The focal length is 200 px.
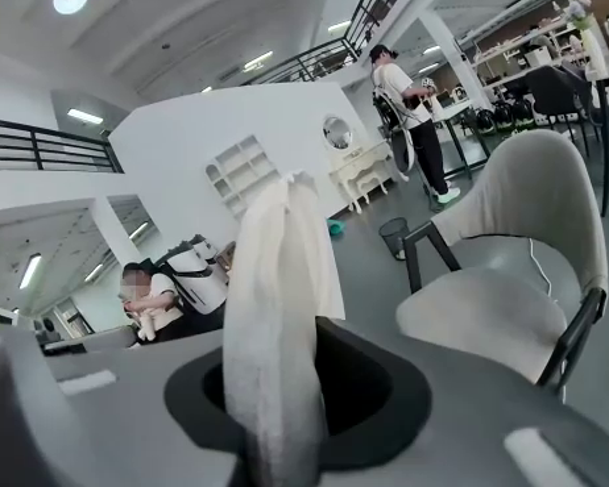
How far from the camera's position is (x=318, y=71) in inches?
165.60

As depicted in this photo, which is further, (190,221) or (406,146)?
(190,221)

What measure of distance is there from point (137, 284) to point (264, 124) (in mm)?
2707

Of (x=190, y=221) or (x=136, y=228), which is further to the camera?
(x=136, y=228)

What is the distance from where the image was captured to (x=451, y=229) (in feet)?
1.734

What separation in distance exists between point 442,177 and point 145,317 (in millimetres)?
2876

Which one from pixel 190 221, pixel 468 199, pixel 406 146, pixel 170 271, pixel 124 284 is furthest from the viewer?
pixel 190 221

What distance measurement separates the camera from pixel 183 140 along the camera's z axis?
8.599 feet

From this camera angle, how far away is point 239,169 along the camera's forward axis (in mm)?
2818

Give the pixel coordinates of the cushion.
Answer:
[270,337]

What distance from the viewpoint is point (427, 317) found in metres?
0.502

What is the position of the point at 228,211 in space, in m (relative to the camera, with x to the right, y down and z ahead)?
(-1.197, -0.495, 2.998)

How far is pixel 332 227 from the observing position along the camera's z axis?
2818 millimetres

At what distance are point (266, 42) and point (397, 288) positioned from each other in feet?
26.265

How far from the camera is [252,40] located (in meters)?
4.302

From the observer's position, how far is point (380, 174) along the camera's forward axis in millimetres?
2963

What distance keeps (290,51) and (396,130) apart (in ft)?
24.758

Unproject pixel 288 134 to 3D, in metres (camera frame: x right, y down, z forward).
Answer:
(-0.263, -1.700, 2.837)
